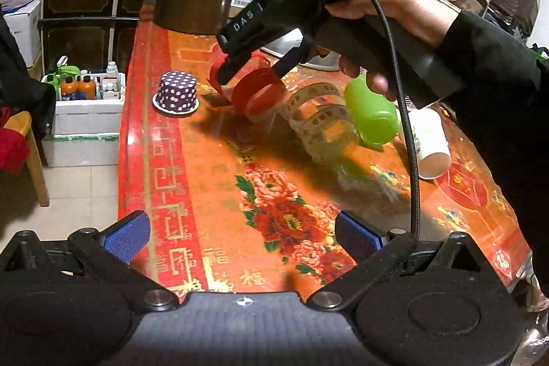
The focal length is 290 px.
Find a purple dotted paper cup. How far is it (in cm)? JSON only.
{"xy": [176, 93], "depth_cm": 28.2}
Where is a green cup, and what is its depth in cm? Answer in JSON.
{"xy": [371, 110], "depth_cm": 32.8}
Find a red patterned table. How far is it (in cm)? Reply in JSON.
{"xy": [204, 183], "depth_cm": 23.5}
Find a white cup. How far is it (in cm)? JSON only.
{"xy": [428, 142], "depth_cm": 30.9}
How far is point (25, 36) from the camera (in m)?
0.755
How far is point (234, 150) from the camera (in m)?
0.278
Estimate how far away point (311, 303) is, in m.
0.058
